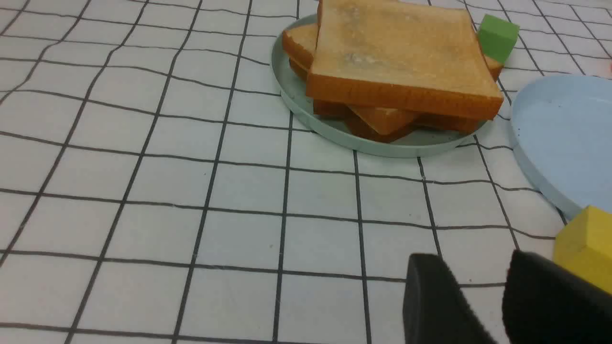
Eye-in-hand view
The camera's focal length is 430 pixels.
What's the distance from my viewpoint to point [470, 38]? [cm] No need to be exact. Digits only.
30
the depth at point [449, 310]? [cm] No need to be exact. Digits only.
9
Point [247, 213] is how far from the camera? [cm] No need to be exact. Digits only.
26
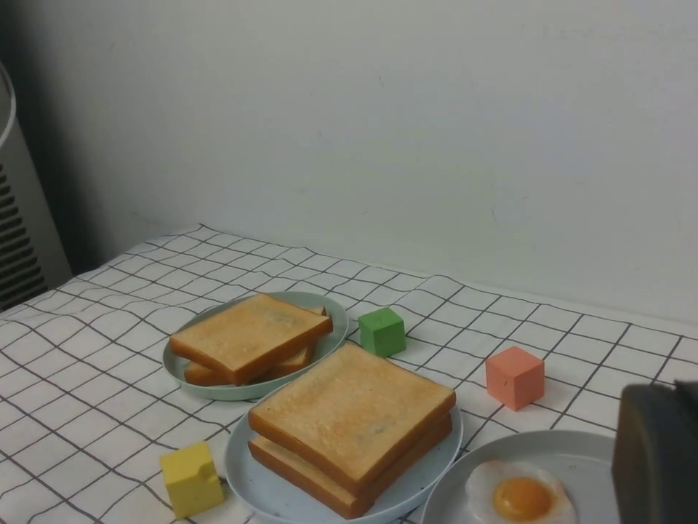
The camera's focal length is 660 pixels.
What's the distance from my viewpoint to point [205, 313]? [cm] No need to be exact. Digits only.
75
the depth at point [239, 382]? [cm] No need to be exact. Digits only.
61
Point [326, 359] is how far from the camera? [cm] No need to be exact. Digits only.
57
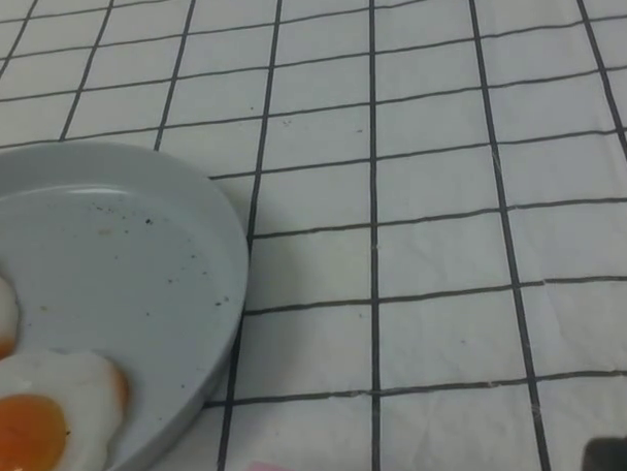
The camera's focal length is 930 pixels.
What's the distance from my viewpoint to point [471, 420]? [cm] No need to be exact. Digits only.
28
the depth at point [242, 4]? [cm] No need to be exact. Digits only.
50
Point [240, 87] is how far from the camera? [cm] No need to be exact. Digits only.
44
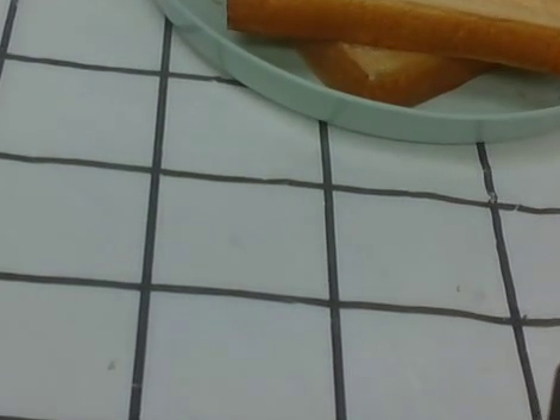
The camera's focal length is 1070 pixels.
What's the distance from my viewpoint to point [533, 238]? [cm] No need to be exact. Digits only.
30
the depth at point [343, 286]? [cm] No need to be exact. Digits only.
28
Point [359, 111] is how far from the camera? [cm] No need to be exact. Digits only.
30
